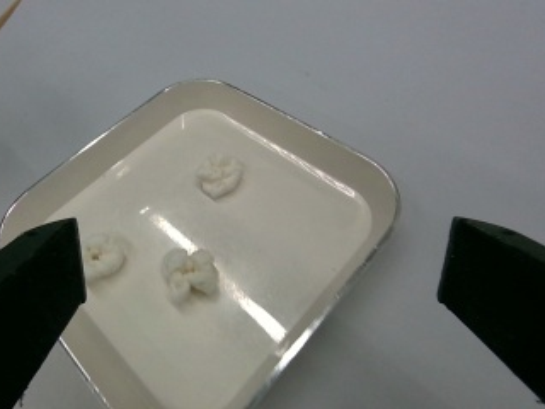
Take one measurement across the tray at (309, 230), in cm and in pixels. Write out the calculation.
True size ≈ 15.5 cm
Opposite edges: (67, 350), (341, 145)
Size in pixels = √((341 − 67)² + (350 − 145)²) = 342 px
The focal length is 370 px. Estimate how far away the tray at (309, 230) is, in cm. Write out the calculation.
Distance = focal length × true size / size in pixels = 370 × 15.5 / 342 = 16.8 cm
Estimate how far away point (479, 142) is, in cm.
19.4
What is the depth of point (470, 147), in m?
0.193
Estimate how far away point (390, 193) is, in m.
0.162
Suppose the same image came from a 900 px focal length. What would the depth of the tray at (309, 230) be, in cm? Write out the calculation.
Distance = focal length × true size / size in pixels = 900 × 15.5 / 342 = 40.8 cm
